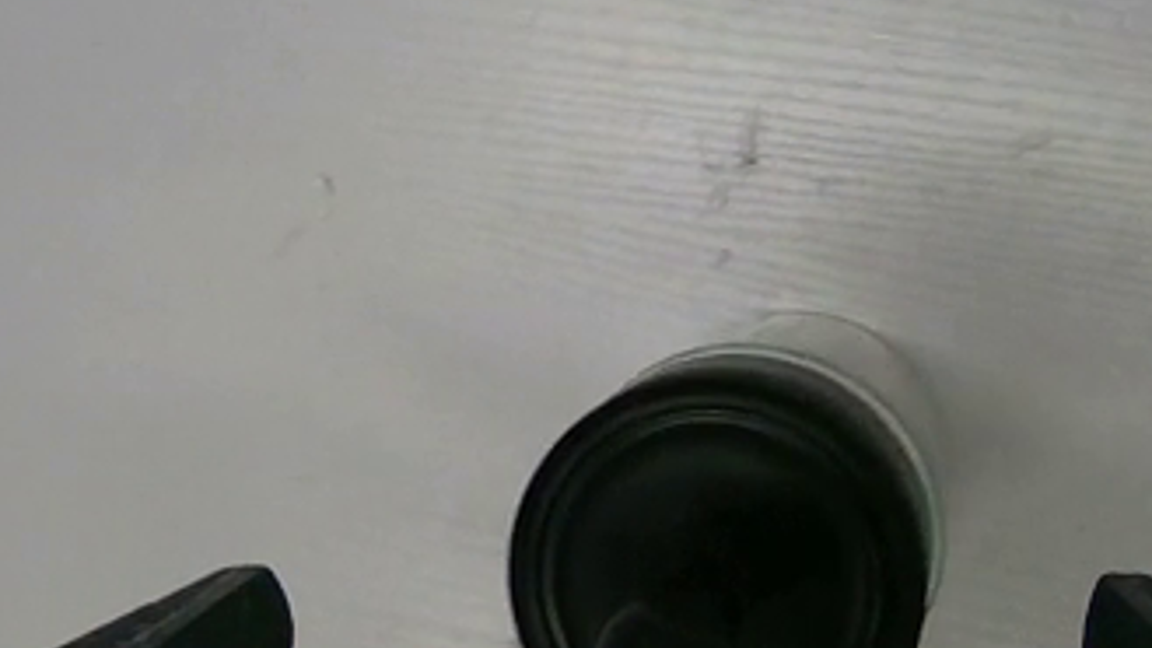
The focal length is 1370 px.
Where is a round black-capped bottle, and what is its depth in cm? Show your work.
Position in the image: (730, 534)
Opposite edges: (512, 551), (940, 551)
Apparent span = 940 − 512 = 428 px
Real span ≈ 6.1 cm
Distance = focal length × real span ÷ apparent span = 1370 × 6.1 ÷ 428 = 19.5 cm
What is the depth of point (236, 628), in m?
0.139
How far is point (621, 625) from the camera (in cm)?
16.4
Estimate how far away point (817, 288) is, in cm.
29.4
